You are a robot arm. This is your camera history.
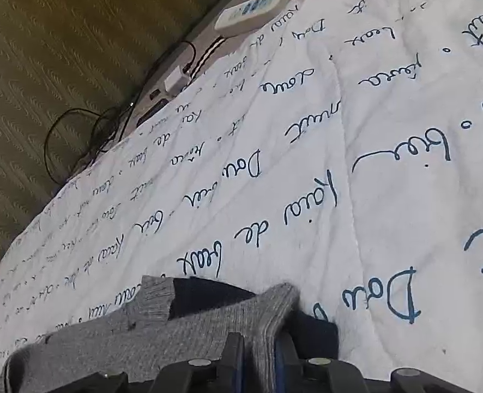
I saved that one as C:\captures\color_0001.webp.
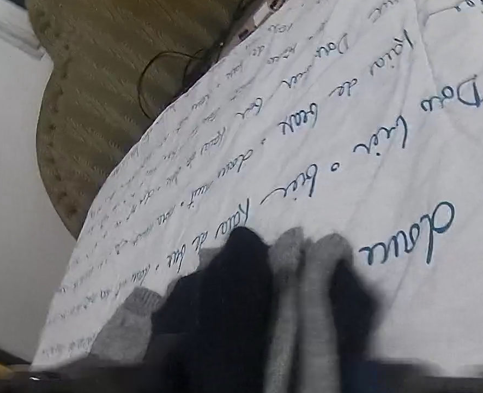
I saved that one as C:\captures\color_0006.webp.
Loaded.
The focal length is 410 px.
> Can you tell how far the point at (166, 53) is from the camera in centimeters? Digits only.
101.7
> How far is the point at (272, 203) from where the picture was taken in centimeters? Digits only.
24.7
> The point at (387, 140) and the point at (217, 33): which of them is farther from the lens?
point at (217, 33)
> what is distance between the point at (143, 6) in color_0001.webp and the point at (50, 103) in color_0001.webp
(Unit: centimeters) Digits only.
34.3
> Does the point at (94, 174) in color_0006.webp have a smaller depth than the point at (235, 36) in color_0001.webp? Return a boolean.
False
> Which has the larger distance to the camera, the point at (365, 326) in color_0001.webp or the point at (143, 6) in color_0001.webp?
point at (143, 6) in color_0001.webp
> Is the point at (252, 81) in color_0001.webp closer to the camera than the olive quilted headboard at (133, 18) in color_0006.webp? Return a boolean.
True
